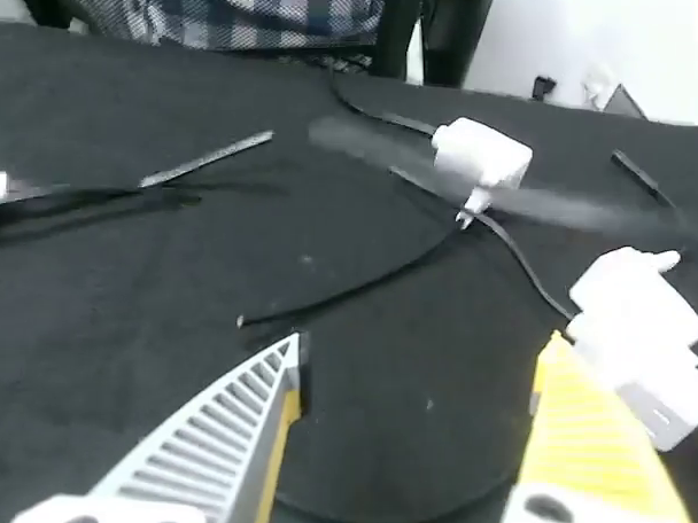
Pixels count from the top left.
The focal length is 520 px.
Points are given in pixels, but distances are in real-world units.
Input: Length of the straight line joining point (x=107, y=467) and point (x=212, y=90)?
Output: around 24.7 centimeters
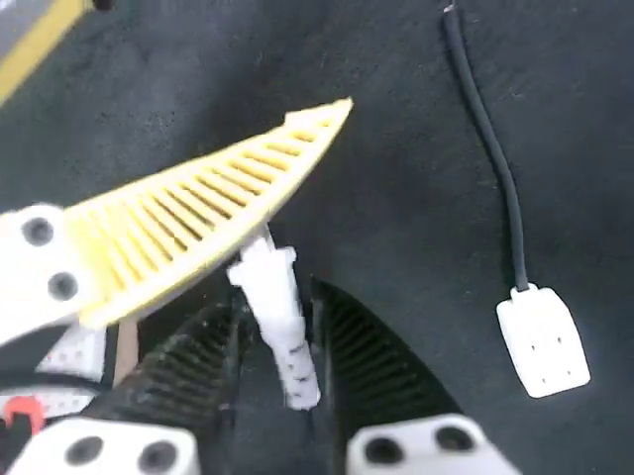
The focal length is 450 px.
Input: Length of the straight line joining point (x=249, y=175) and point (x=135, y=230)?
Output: around 3.1 centimeters
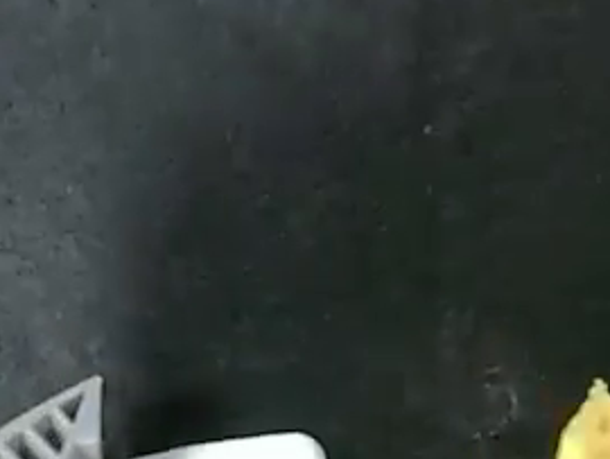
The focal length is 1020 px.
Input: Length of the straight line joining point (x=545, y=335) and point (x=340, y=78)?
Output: around 4.1 centimeters
